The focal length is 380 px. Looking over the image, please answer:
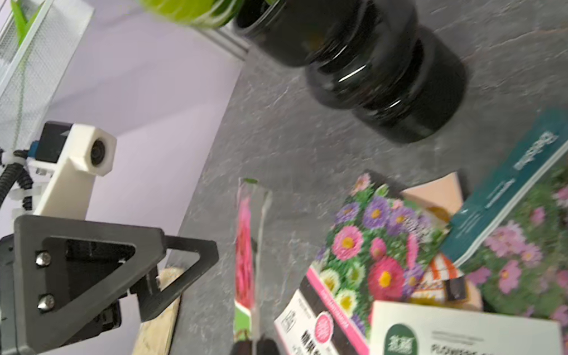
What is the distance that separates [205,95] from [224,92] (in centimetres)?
4.2

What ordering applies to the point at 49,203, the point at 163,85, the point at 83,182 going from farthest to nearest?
the point at 163,85
the point at 83,182
the point at 49,203

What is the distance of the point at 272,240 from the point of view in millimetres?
455

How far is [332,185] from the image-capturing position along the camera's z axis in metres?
0.407

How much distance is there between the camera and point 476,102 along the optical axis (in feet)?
1.014

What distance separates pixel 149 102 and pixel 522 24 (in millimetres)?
595

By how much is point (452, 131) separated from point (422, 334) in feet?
0.485

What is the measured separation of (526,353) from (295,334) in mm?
197

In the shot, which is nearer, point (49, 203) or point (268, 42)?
point (49, 203)

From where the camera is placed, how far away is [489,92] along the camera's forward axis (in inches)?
11.87

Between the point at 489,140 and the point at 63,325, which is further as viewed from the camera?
the point at 489,140

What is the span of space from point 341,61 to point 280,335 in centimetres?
25.7

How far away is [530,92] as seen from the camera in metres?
0.277

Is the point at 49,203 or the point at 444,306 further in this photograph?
the point at 444,306

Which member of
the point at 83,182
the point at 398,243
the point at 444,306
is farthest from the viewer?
the point at 398,243

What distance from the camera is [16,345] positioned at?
164mm

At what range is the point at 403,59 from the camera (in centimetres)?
28.2

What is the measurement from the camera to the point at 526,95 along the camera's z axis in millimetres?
279

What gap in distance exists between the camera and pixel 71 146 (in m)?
0.233

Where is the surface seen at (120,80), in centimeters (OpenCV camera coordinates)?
(-30.9, -17.2, 67.0)

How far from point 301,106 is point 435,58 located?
0.742 feet

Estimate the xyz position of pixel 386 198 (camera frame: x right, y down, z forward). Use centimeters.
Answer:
(8.7, 1.5, 33.9)

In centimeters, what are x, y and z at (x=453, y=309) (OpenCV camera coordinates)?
(11.2, 8.1, 27.1)
